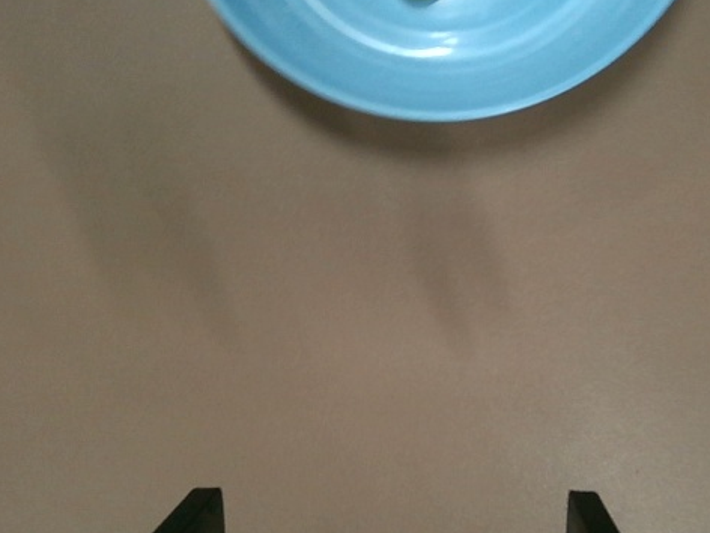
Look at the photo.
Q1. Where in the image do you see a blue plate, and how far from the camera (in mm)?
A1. (322, 41), 217 millimeters

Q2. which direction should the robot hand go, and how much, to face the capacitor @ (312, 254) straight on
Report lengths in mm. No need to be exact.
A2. This image doesn't seem to have a capacitor in it.

